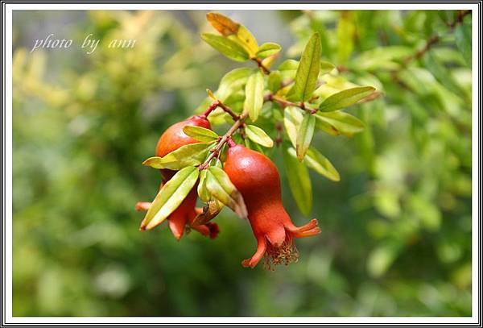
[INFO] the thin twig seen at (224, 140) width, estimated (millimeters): 2
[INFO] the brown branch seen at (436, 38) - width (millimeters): 4
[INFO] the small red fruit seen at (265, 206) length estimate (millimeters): 47
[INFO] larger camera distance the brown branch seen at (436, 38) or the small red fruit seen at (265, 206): brown branch
